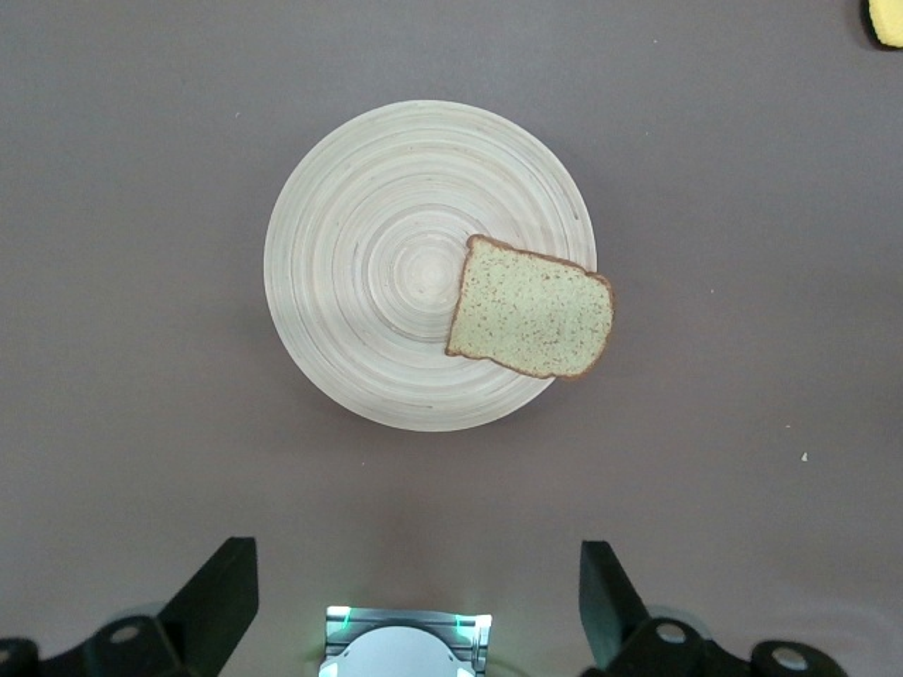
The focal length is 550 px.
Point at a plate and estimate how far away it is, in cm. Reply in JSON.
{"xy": [377, 212], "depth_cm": 49.6}
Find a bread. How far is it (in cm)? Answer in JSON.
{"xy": [534, 313], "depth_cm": 49.2}
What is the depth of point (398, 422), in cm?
53.3
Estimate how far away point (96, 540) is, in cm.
60.5
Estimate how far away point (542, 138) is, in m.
0.496
